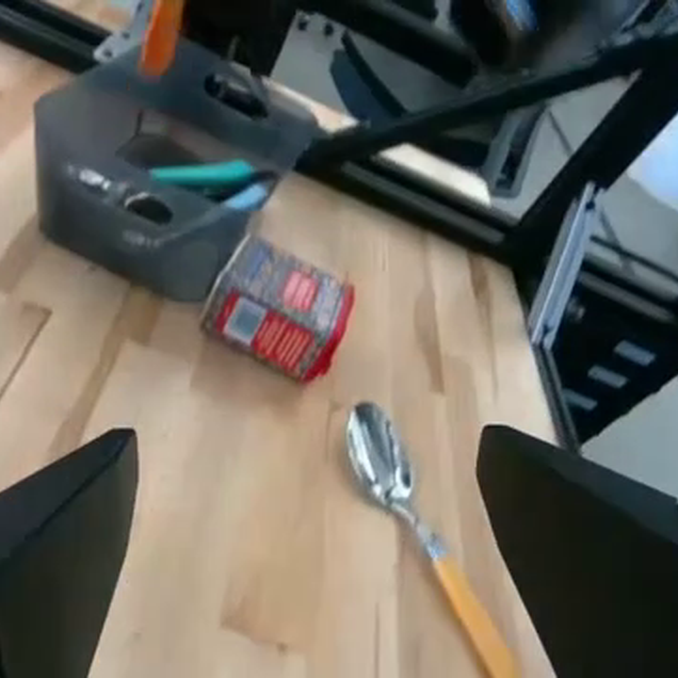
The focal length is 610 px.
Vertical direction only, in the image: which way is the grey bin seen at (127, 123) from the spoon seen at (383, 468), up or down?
up
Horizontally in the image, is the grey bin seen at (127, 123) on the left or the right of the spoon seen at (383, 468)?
left
